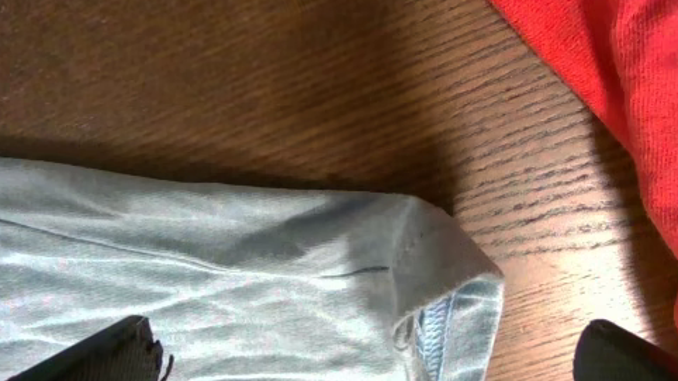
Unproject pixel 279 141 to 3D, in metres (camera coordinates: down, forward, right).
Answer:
(-0.013, 0.124, -0.016)

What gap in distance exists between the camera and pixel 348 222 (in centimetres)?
12.9

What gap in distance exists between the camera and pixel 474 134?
0.119m

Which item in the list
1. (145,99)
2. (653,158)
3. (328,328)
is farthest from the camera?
(328,328)

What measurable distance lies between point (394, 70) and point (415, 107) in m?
0.011

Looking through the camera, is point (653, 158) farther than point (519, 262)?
No

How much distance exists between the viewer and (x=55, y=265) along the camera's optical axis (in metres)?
0.142

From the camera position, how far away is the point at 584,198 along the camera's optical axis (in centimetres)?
12.3

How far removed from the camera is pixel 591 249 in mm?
128

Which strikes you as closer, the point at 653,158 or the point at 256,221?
the point at 653,158

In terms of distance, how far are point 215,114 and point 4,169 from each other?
0.063m

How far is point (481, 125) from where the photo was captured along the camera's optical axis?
11.8 centimetres

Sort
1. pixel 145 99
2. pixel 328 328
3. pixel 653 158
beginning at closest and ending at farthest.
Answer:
1. pixel 653 158
2. pixel 145 99
3. pixel 328 328

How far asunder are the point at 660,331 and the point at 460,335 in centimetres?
6.2

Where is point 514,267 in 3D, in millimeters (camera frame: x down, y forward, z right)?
(23, 132, 52)

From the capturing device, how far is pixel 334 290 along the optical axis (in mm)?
138

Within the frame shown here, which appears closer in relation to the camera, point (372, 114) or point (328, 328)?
point (372, 114)

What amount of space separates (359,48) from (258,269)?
0.225 ft

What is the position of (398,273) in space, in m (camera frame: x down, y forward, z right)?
(0.021, 0.114, 0.015)

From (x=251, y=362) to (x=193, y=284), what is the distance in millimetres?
32

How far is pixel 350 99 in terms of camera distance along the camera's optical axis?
0.387ft

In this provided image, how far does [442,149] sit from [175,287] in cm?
8.9

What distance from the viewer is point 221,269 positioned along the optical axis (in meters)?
0.137
